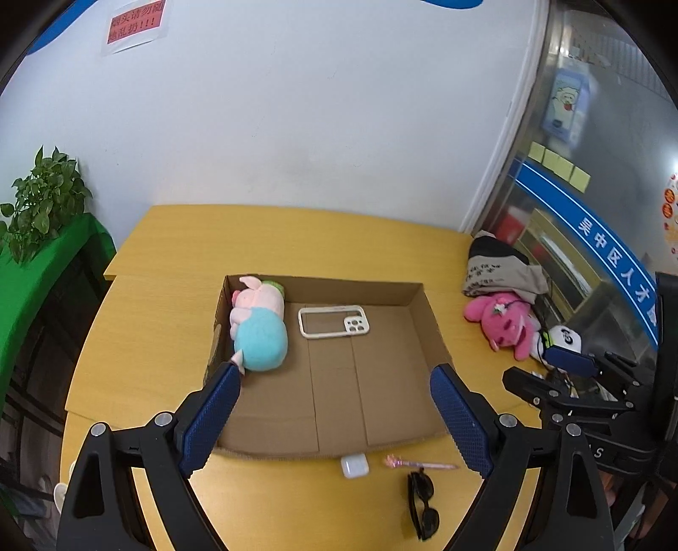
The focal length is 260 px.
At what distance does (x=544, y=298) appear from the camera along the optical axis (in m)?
0.745

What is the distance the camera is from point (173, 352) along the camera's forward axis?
42.2 centimetres

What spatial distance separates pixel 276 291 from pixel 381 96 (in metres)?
0.677

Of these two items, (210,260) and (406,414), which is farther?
(210,260)

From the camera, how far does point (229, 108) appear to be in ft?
1.949

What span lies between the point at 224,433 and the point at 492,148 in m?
1.213

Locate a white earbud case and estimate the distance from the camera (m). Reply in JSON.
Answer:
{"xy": [354, 465], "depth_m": 0.344}

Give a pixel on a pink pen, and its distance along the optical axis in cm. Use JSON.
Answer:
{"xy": [420, 464], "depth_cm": 36.6}

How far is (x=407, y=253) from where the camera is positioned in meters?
0.827

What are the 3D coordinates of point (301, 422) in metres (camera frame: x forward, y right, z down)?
(0.392, -0.059, 0.222)

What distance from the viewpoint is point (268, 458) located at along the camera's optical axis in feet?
1.105

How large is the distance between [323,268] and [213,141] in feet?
1.791

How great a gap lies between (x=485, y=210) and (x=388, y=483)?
1091mm

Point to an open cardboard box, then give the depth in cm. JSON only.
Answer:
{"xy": [418, 297], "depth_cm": 60.0}

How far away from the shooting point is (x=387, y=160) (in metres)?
0.809

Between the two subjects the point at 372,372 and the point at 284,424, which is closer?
the point at 284,424

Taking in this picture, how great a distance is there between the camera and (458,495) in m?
0.326

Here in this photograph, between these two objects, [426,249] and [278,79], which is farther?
[426,249]

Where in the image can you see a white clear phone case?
(333, 321)

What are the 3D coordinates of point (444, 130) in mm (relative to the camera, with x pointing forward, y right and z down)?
(735, 381, -561)

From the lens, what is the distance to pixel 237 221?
764mm
